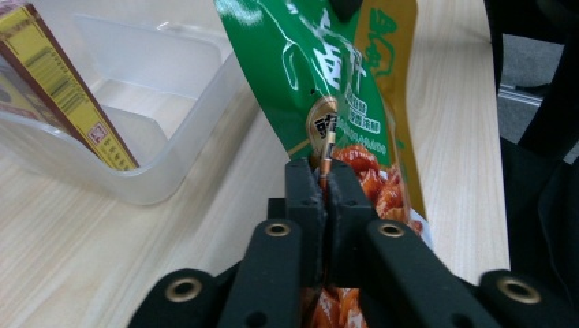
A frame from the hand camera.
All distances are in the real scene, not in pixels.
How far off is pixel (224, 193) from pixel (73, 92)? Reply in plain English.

distance from pixel (73, 92) to pixel (224, 193) is roughly 0.108m

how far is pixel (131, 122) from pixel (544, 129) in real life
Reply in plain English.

The segment joining pixel (544, 129) and pixel (131, 122) has a length of 0.483m.

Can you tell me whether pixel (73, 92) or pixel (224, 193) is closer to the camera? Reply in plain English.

Pixel (73, 92) and pixel (224, 193) differ in depth, and the closer of them is pixel (73, 92).

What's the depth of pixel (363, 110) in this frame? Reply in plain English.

The z-distance from the camera to pixel (363, 110) is 0.130m.

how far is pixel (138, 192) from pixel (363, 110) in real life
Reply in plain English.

In the real scene, pixel (363, 110) and pixel (138, 192) are separated by 0.140m, point to point.

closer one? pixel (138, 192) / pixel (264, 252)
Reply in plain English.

In the depth comparison of pixel (138, 192) and pixel (264, 252), the closer one is pixel (264, 252).

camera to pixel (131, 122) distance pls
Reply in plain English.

In this image, the depth of pixel (131, 122) is roughly 0.176m.

